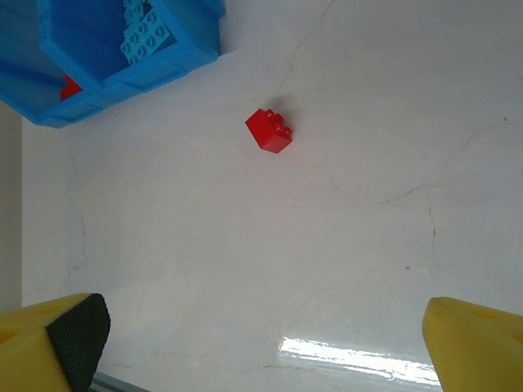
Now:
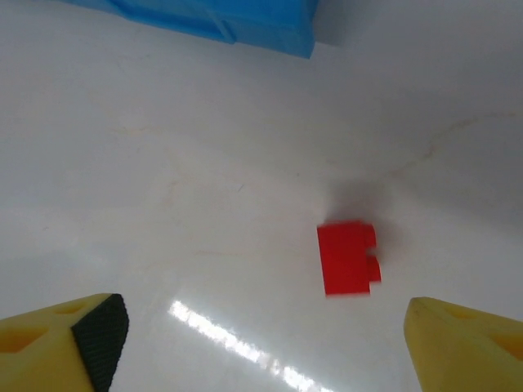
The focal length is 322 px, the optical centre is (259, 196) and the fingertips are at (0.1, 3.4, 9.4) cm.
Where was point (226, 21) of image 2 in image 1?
[176, 63]
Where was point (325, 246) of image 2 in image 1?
[251, 126]
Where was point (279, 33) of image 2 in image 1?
[193, 54]
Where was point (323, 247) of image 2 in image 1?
[250, 127]
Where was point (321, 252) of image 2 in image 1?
[250, 130]
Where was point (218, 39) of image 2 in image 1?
[181, 76]
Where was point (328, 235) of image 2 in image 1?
[250, 121]
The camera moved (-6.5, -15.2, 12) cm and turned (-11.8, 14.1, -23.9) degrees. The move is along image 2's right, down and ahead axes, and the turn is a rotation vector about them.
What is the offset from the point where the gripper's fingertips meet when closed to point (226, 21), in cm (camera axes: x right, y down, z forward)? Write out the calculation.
Same point in image 1: (176, 63)
Lens distortion: small
Without the rotation = (176, 63) rotated by (11.8, -14.1, 23.9) degrees = (162, -84)
Shift in y = -84 - 21 = -105 px
Pixels from centre = -84 - 196 = -280 px
Depth = (focal length * move down - pixels from centre * move ahead) / shift = (322 * (-15.2) - (-280) * 12) / (-105) = (-4894.4 - (-3360)) / (-105) = -1534.4 / (-105) = 14.6 cm
Right of the camera = (x - centre x) * depth / focal length = (226 - 259) * 14.6 / 322 = -1.5 cm
Down from the camera = (y - centre y) * depth / focal length = (21 - 196) * 14.6 / 322 = -7.9 cm
Offset = (right, down, depth) - fingertips = (-1.5, -7.9, 14.6) - (0.1, 3.4, 9.4) = (-1.6, -11.3, 5.2) cm
Would the fingertips close on that exact spot? no
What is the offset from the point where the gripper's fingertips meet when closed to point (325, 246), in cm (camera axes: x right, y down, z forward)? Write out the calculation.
Same point in image 1: (251, 126)
Lens distortion: small
Without the rotation = (251, 126) rotated by (11.8, -14.1, 23.9) degrees = (216, 37)
Shift in y = 37 - 246 = -209 px
Pixels from centre = 37 - 196 = -159 px
Depth = (focal length * move down - pixels from centre * move ahead) / shift = (322 * (-15.2) - (-159) * 12) / (-209) = (-4894.4 - (-1908)) / (-209) = -2986.4 / (-209) = 14.3 cm
Right of the camera = (x - centre x) * depth / focal length = (325 - 259) * 14.3 / 322 = 2.9 cm
Down from the camera = (y - centre y) * depth / focal length = (246 - 196) * 14.3 / 322 = 2.2 cm
Offset = (right, down, depth) - fingertips = (2.9, 2.2, 14.3) - (0.1, 3.4, 9.4) = (2.8, -1.2, 4.9) cm
Would the fingertips close on that exact spot? no
